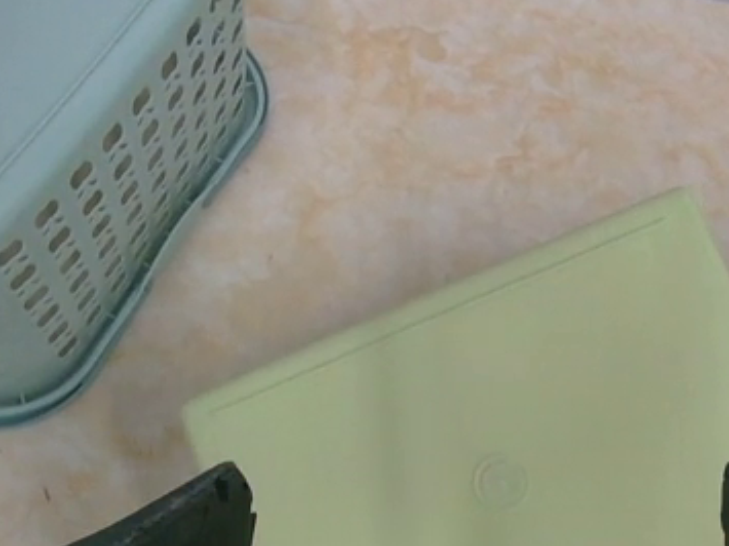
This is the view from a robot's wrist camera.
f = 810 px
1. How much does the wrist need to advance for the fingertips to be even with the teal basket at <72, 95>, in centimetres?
20.7 centimetres.
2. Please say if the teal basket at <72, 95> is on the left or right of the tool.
Left.
